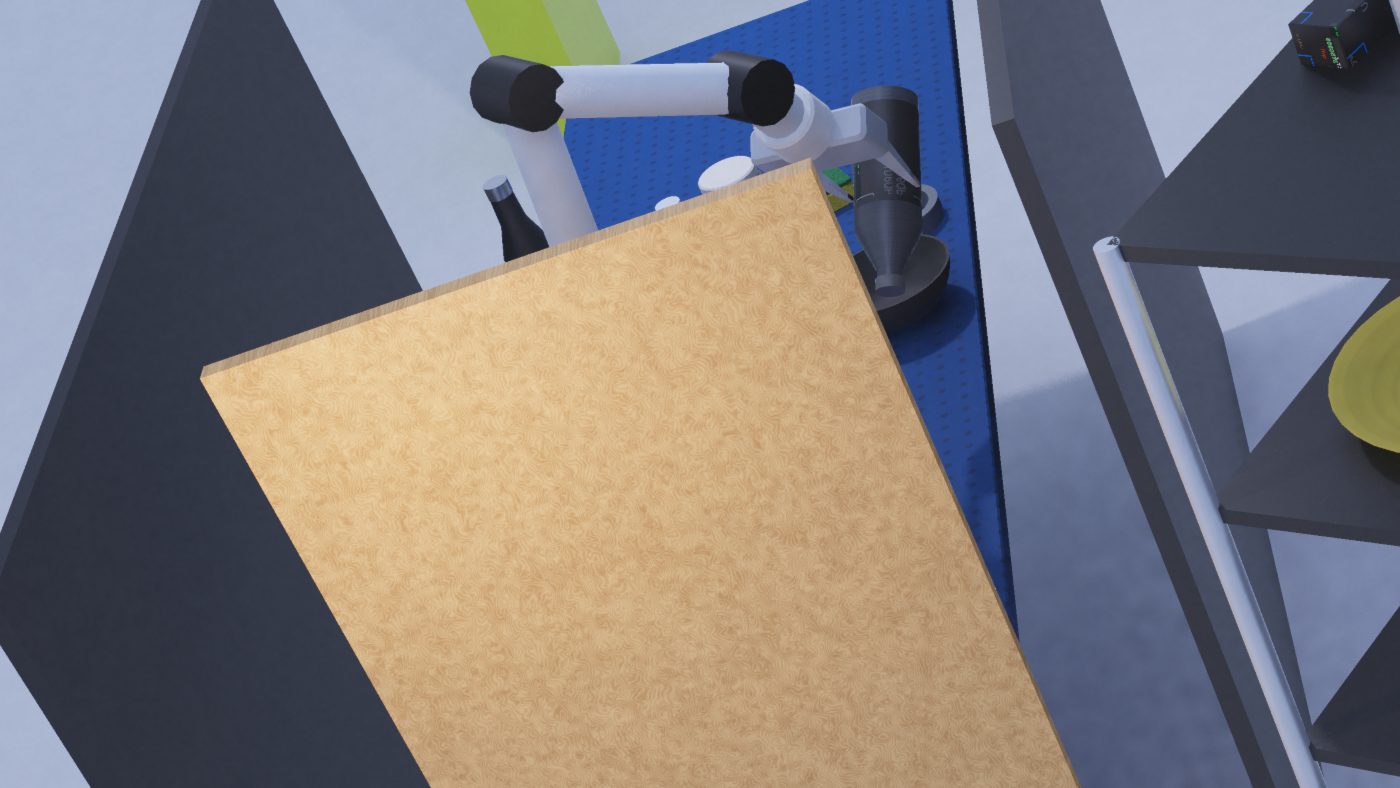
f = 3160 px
- How far from the camera would you say the point at 918,650 is?
Options: 540 cm | 285 cm | 1025 cm
- 285 cm
- Roughly how far is the bottle at 889,192 from the point at 917,119 in the actual scene?
Options: 10 cm | 19 cm
- 10 cm
- Compare the depth of the point at 1089,46 and the bottle at 889,192. Which is farther?
Options: the bottle at 889,192 | the point at 1089,46
- the point at 1089,46
- Let me know the depth of the point at 624,122.
Options: 887 cm | 416 cm
- 416 cm
